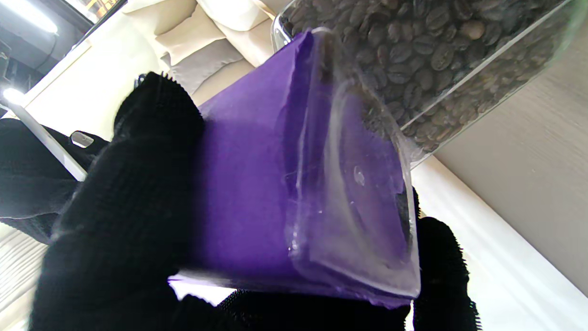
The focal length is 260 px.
Find the depth of the point at (79, 51). Spell it out. Answer: eighty-five centimetres
Is the point at (504, 201) less than 57 centimetres away from where the picture was taken? Answer: yep
Less than 6 centimetres between the lens and the point at (206, 135)? Answer: nope
How distant is the point at (46, 137) from the point at (79, 51)? Spell it out. Answer: ninety-three centimetres
Which is farther out, the point at (380, 235) or the point at (46, 137)? Answer: the point at (46, 137)
I'm checking: the point at (147, 90) further than 3 centimetres from the camera? Answer: yep
Determine whether the point at (278, 82) is located at a distance greater than 5 centimetres from the camera. Answer: yep
How far would I have to move to get from the point at (380, 235) to the point at (206, 135) in a straight line? Spell it out. Answer: six centimetres
